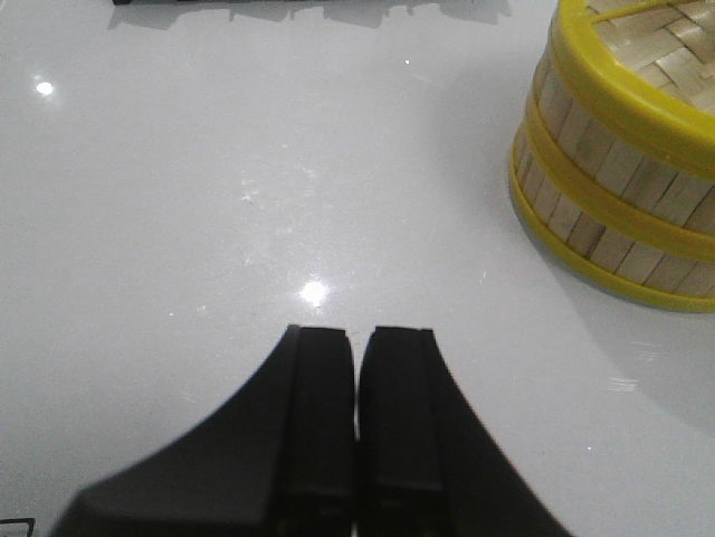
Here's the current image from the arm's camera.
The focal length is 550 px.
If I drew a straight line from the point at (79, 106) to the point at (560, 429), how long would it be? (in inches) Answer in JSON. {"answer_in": 18.0}
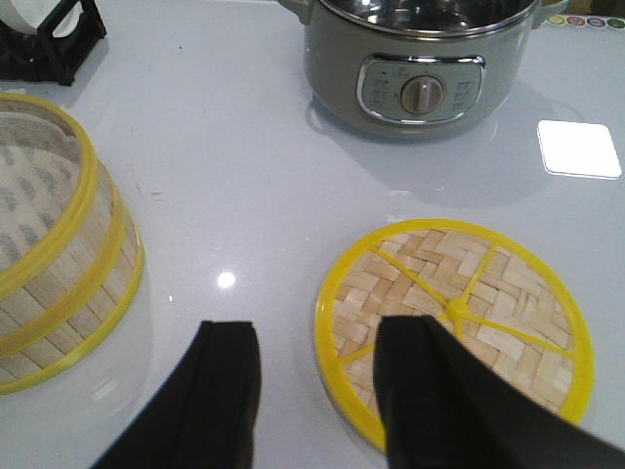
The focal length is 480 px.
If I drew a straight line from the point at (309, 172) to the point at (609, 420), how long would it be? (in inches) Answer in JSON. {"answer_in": 13.6}
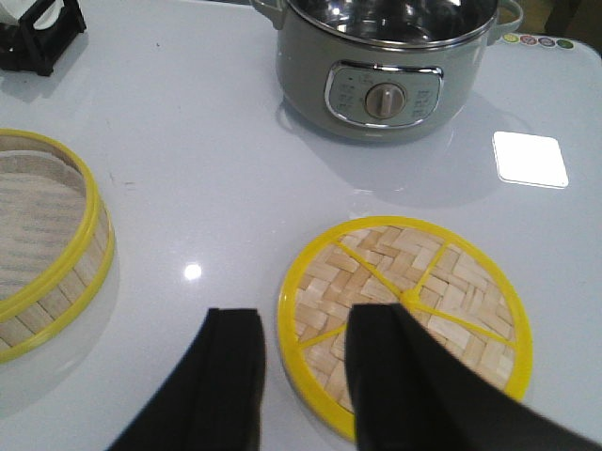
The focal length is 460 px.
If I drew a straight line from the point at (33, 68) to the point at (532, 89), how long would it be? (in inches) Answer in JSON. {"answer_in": 26.5}
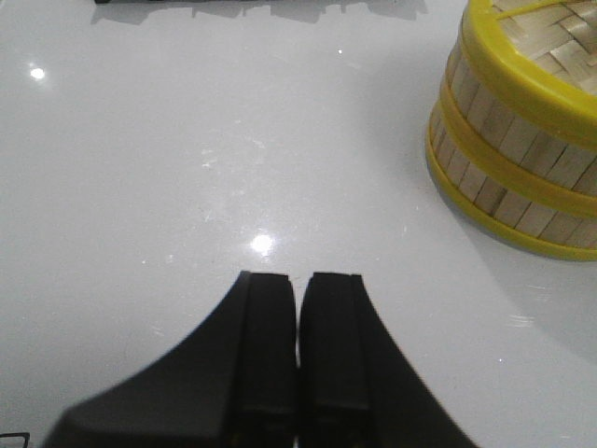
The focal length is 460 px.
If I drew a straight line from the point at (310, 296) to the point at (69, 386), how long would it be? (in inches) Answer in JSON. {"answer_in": 10.7}
